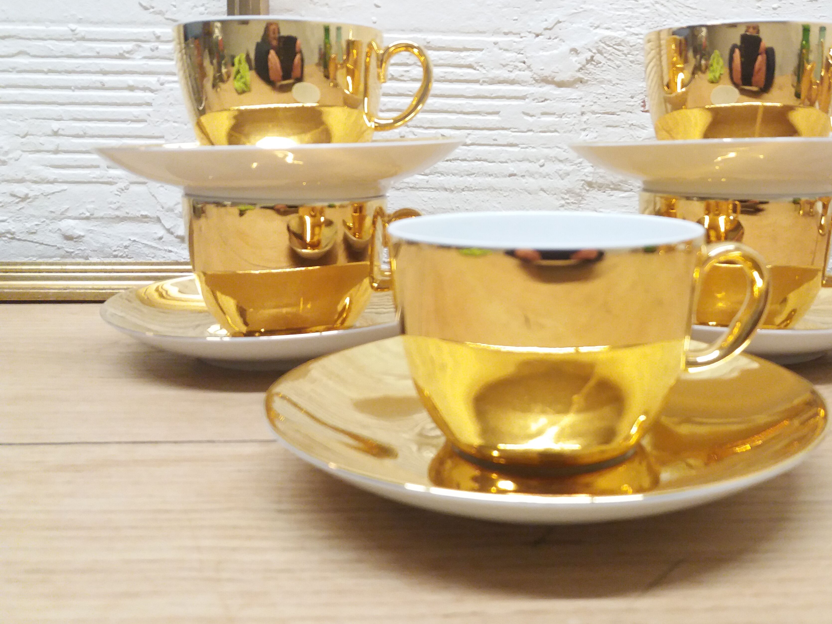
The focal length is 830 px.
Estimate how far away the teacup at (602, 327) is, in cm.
24.3
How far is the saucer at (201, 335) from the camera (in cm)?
38.1
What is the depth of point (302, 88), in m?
0.328
